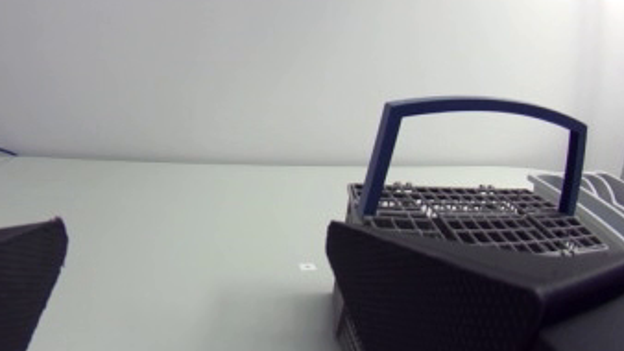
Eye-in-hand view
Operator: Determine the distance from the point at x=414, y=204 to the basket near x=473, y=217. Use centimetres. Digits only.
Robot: 5.6
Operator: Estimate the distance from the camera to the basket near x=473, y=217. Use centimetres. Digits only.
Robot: 33.5
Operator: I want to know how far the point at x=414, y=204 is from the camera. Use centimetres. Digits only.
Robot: 36.4
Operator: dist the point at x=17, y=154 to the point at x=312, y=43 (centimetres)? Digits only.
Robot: 63.0
